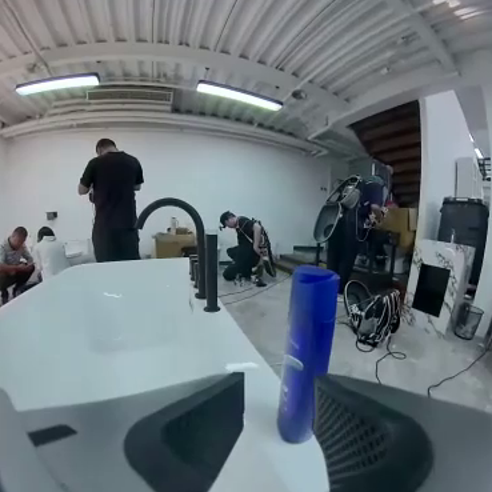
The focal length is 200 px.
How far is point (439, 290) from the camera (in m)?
1.462
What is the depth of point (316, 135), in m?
3.320
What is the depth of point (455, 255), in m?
1.323
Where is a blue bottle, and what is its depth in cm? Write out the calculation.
Position in the image: (306, 352)
Endpoints: (285, 352), (329, 357)
Apparent size = √((329 − 285)² + (357 − 352)²) = 44 px
Real size ≈ 3.6 cm
Distance from the camera = focal length × real size ÷ apparent size = 200 × 3.6 ÷ 44 = 16.4 cm
